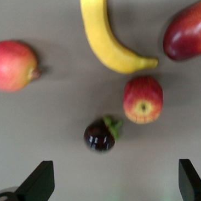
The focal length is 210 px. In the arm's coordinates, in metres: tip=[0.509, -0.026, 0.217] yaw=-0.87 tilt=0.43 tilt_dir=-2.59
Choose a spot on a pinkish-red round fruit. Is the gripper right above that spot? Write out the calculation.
Pinkish-red round fruit: pixel (7, 65)
Spot straight below the gripper: (131, 63)
Offset right in the image ≈ -0.176 m
Offset up in the image ≈ 0.014 m
Image right, in the arm's axes = (cos(yaw), sin(yaw)) = (cos(-0.87), sin(-0.87)) = (0.645, -0.764)
Image up, in the arm's axes = (-sin(yaw), cos(yaw)) = (0.764, 0.645)
Move = offset right × image right + offset up × image up = -0.176 × (0.645, -0.764) + 0.014 × (0.764, 0.645) = (-0.103, 0.143) m
New position = tip + move = (0.509, -0.026) + (-0.103, 0.143) = (0.406, 0.117) m
Length of the move = √((-0.103)² + 0.143²) = 0.176 m
Lined up (within 0.02 m)? 0.176 ≥ 0.02, so no
